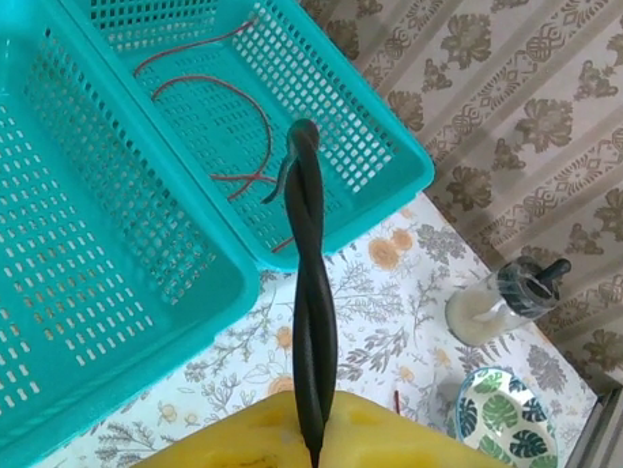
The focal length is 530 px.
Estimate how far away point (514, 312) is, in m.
0.542
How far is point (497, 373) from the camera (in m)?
0.528
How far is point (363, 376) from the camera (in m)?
0.520
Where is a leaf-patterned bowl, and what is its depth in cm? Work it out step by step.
Location: (501, 419)
Edges: (461, 390), (556, 453)
Apparent span = √((556 - 461)² + (453 - 390)²) = 114 px
True span ≈ 10.8 cm
Depth = focal length × true span / apparent span = 530 × 10.8 / 114 = 50.2 cm
